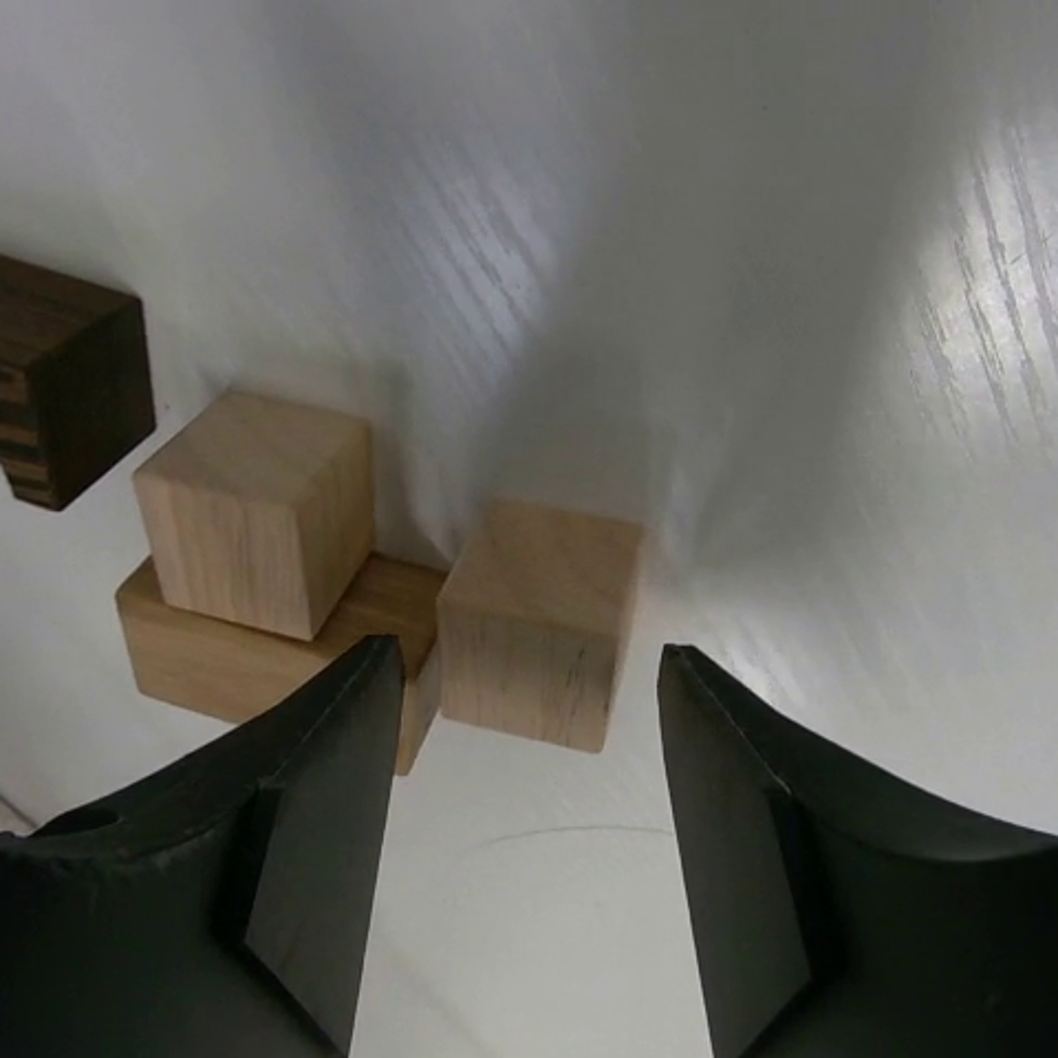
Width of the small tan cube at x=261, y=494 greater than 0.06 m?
No
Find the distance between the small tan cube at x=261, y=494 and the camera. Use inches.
Approximately 5.4 in.
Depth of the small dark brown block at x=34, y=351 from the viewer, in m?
Somewhere near 0.136 m.
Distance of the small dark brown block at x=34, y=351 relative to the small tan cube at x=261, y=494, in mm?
Just about 42 mm.
